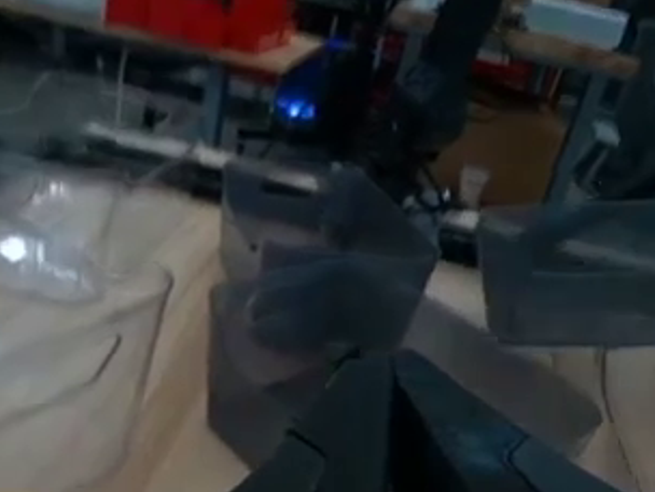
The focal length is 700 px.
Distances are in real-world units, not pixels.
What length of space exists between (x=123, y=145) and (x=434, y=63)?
37.7 centimetres

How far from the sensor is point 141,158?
0.792 m

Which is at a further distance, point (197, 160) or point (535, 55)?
point (535, 55)

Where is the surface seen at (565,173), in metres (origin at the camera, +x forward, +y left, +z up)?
(2.493, -0.851, 0.257)

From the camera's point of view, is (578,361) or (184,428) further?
(578,361)

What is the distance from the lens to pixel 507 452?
0.070 meters

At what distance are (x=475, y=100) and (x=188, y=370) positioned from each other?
2.333 metres

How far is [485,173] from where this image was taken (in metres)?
2.634

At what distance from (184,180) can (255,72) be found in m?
1.353

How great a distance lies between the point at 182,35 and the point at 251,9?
22.7 cm

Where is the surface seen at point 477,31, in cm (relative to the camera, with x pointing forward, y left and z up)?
(62.6, -13.4, 19.1)

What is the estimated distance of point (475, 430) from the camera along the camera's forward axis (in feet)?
0.248

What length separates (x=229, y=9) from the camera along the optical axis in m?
2.088

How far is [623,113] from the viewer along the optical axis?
2728mm

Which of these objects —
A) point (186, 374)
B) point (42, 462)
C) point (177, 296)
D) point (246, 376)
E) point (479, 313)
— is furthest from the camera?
point (479, 313)

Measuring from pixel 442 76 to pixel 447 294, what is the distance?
7.98 inches

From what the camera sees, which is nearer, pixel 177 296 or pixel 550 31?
pixel 177 296

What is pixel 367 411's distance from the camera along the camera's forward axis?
79 millimetres

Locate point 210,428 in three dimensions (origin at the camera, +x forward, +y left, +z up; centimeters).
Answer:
(41.5, 7.0, -10.9)

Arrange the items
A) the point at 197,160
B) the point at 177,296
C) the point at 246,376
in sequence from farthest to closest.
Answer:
the point at 197,160
the point at 177,296
the point at 246,376

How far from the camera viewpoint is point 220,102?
2.398 metres

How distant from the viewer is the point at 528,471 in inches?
2.60

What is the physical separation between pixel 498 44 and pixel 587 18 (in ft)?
0.896
